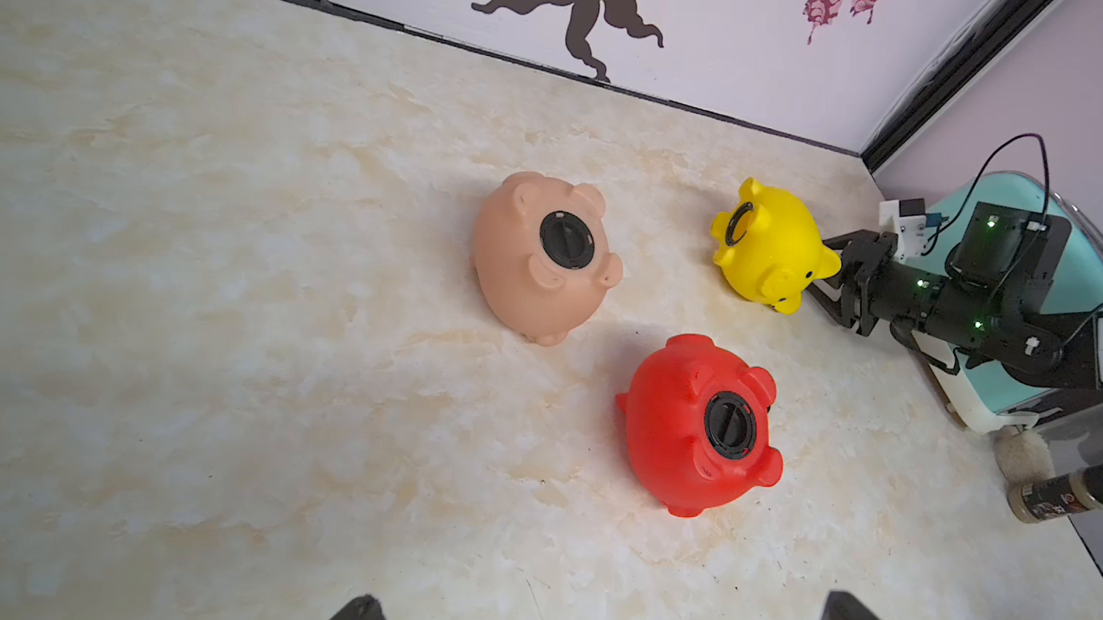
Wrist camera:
[INFO] lens-to-peach-pink piggy bank seen at (545, 264) distance: 33 cm
[INFO] the peach-pink piggy bank seen at (545, 264) width: 11 cm
[INFO] width (the red piggy bank seen at (696, 404)): 10 cm
[INFO] depth of the red piggy bank seen at (696, 404): 32 cm
